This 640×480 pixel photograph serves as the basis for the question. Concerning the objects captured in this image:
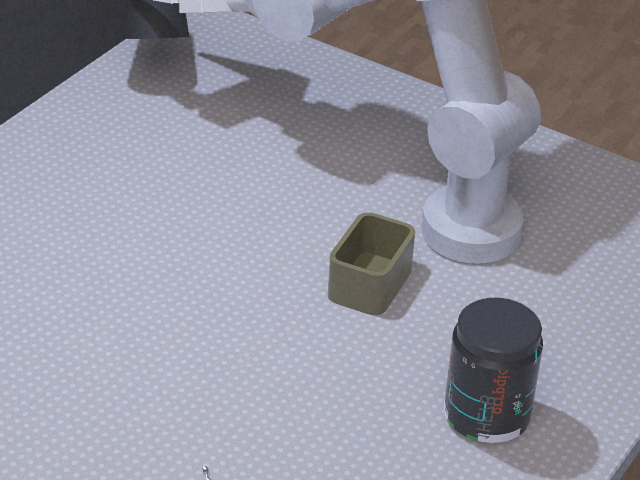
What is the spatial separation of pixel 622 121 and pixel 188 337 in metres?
1.893

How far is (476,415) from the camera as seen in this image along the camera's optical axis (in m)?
1.611

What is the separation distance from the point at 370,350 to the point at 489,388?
0.185m

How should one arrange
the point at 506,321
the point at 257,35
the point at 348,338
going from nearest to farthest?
the point at 506,321, the point at 348,338, the point at 257,35

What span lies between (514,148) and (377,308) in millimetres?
223

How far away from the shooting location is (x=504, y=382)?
1.580m

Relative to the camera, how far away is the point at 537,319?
5.240ft

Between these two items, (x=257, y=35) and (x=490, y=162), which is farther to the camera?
(x=257, y=35)

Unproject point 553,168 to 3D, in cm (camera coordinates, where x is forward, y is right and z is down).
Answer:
(199.6, 27.6, -8.4)

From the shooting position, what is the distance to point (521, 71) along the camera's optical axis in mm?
3573

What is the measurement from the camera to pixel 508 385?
158.3 centimetres

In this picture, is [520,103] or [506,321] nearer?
[506,321]

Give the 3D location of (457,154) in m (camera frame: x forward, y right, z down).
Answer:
(1.779, 0.145, -0.090)

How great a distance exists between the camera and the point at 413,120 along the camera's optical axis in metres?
2.062

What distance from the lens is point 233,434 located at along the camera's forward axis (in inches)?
64.24

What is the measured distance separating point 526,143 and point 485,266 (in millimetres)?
245

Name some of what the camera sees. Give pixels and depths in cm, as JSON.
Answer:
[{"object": "jar", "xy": [493, 370], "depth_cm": 157.0}]

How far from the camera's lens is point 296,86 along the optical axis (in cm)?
211.0
